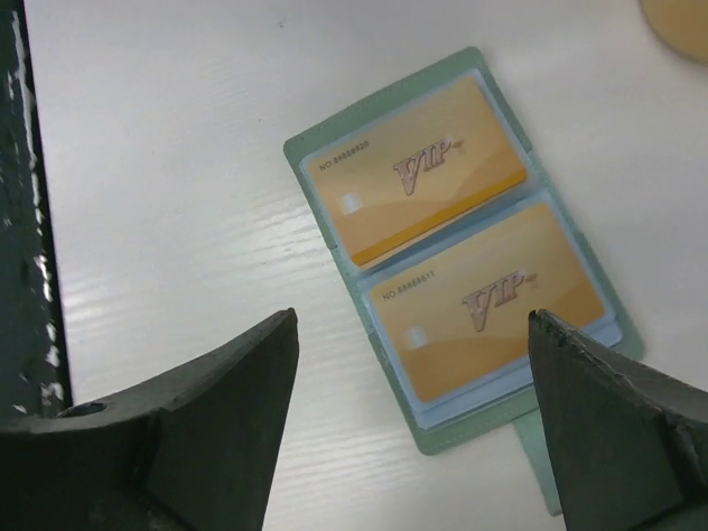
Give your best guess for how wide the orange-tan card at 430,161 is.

Around 5.8 cm.

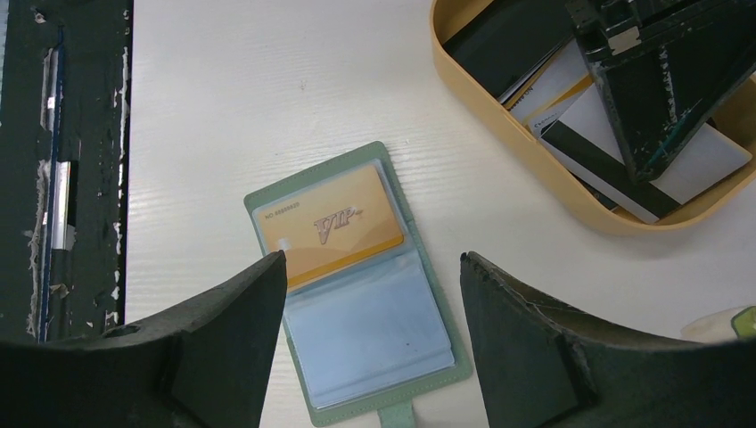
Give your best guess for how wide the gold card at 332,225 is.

Around 5.6 cm.

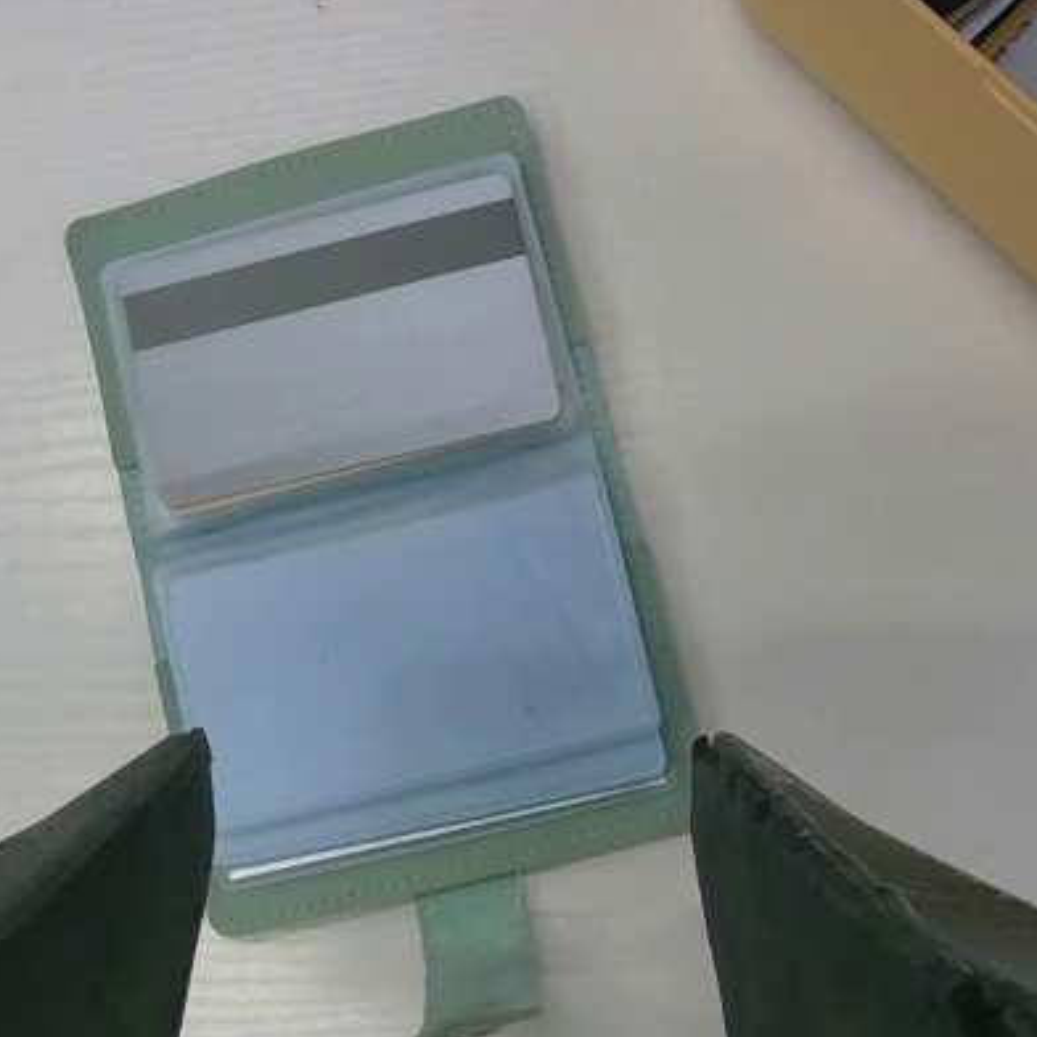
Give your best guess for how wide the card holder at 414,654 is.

Around 10.2 cm.

